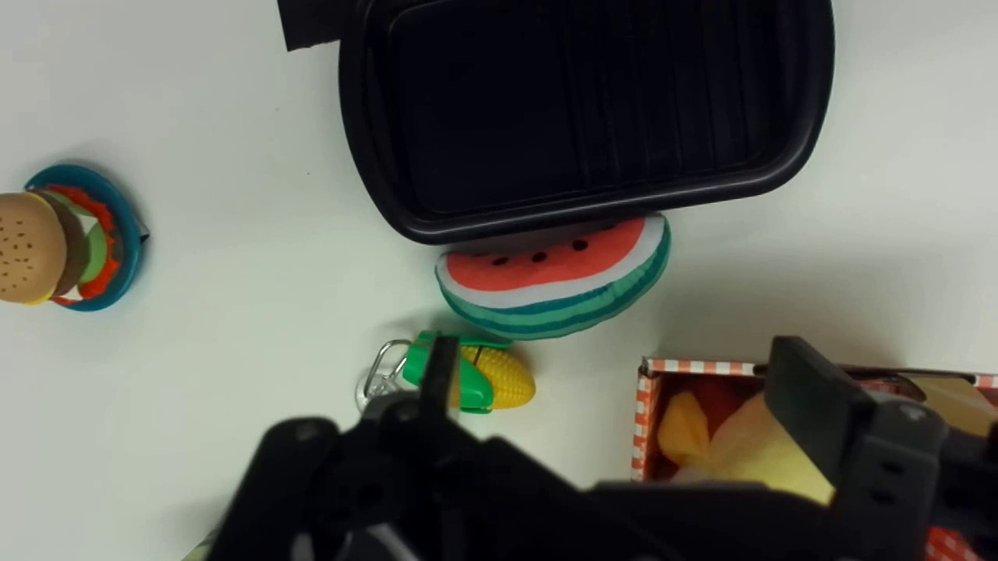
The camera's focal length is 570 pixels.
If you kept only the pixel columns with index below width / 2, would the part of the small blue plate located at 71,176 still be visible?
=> yes
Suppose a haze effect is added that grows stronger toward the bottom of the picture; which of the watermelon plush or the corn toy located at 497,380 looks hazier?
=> the corn toy
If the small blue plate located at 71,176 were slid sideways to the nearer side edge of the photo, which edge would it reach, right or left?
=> left
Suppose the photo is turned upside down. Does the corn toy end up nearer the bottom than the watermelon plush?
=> no
